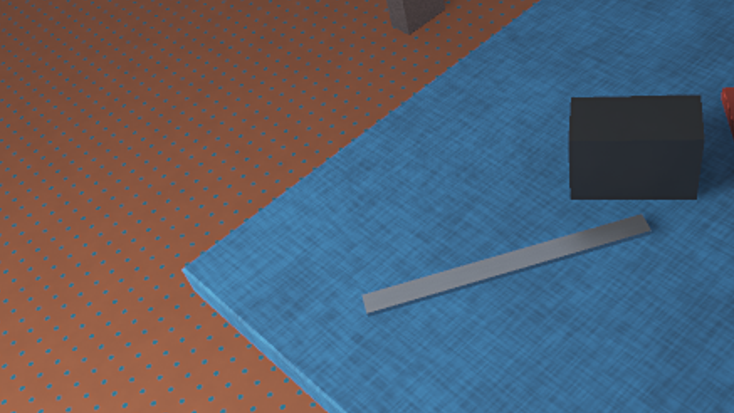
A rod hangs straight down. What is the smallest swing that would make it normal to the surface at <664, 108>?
~0 deg

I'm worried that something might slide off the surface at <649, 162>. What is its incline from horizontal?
~90 deg

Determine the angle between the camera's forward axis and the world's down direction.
~45 deg

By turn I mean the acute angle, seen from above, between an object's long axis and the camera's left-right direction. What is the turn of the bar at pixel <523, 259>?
~11 deg

